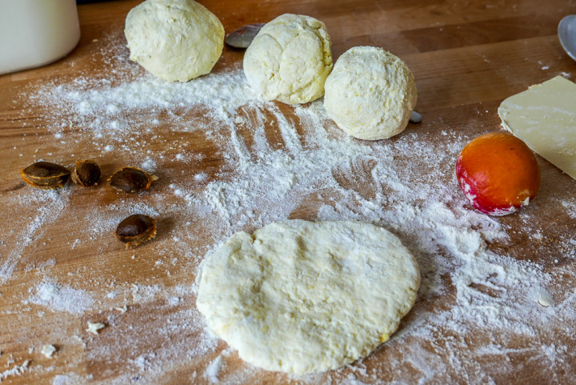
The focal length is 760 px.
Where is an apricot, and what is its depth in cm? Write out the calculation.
Position in the image: (498, 173)
Edges: (463, 148), (532, 198)
Apparent span = sqrt((532 - 463)^2 + (198 - 148)^2) = 85 px
True span: about 4.7 cm
Depth = focal length * true span / apparent span = 760 * 4.7 / 85 = 42.0 cm
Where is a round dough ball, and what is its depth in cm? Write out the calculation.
Position in the image: (308, 292)
Edges: (196, 303), (418, 281)
Apparent span = sqrt((418 - 196)^2 + (303 - 281)^2) = 223 px
True span: about 11.2 cm
Depth = focal length * true span / apparent span = 760 * 11.2 / 223 = 38.2 cm
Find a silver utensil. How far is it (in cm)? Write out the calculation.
Position in the image: (243, 35)
Edges: (226, 43), (264, 23)
Apparent span = sqrt((264 - 226)^2 + (43 - 23)^2) = 43 px
True span: about 3.1 cm
Depth = focal length * true span / apparent span = 760 * 3.1 / 43 = 54.8 cm
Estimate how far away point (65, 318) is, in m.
0.38
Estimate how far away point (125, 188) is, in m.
0.43
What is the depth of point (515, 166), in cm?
41.3
